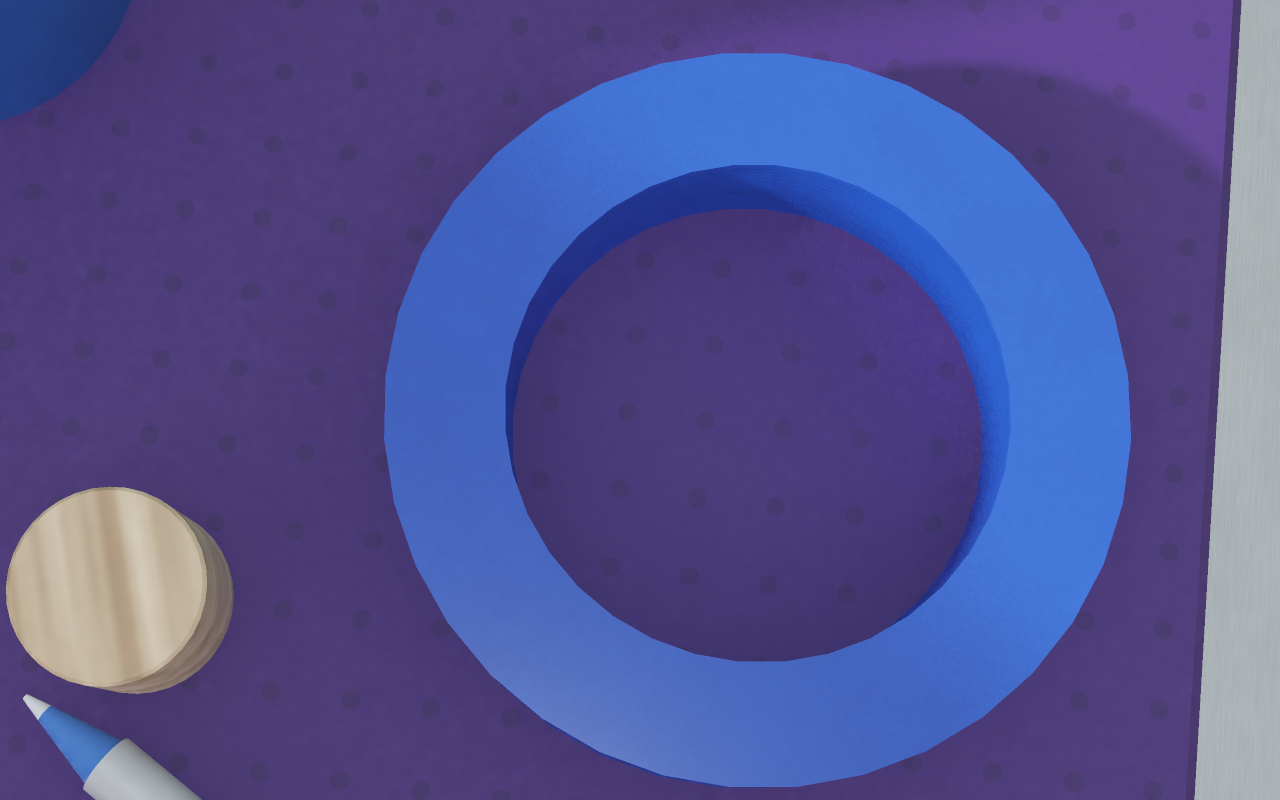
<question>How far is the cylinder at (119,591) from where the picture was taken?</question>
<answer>299 mm</answer>
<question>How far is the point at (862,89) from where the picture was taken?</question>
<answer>314 mm</answer>
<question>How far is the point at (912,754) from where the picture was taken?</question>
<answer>295 mm</answer>
